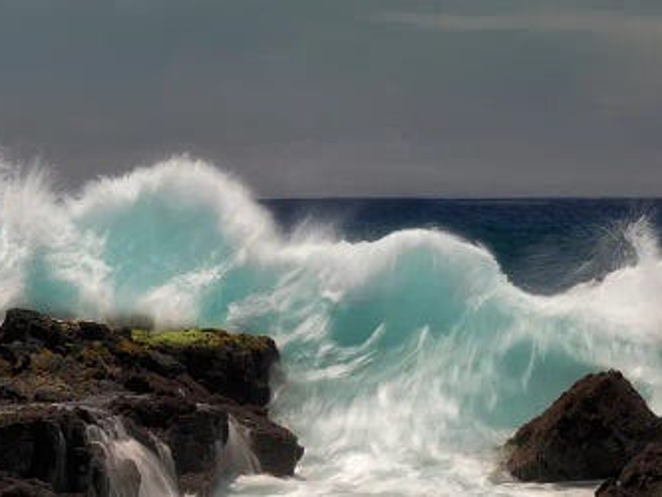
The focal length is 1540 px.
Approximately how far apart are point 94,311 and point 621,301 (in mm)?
11308

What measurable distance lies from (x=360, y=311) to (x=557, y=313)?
4013 millimetres

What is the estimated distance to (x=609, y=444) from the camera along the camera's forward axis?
880 inches

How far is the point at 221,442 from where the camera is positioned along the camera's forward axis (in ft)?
70.0

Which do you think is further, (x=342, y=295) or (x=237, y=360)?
(x=342, y=295)

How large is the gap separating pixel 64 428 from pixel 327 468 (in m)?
7.18

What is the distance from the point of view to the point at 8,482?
15.5 m

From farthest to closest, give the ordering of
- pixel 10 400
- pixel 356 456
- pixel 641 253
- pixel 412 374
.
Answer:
1. pixel 641 253
2. pixel 412 374
3. pixel 356 456
4. pixel 10 400

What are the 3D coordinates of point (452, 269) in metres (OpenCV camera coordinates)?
(2.56, 0.44, 32.90)

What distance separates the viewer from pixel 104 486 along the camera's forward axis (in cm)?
1746

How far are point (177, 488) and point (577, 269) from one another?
45.7 metres

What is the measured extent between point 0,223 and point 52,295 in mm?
3287

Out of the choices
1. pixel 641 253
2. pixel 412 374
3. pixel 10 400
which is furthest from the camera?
pixel 641 253

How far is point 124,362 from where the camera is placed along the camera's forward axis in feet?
79.4

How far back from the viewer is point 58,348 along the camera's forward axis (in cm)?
2374

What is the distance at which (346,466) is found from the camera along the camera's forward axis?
23.9m

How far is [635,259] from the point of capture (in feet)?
131

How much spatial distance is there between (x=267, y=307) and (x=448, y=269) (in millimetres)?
3931

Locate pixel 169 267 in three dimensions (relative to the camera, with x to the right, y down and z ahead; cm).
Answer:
(-349, 41, 3323)

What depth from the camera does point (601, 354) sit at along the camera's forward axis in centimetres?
3039

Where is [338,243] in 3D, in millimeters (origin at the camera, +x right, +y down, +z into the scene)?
(178, -115, 35626)

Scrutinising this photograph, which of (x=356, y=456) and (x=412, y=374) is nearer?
(x=356, y=456)

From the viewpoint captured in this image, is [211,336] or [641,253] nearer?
[211,336]
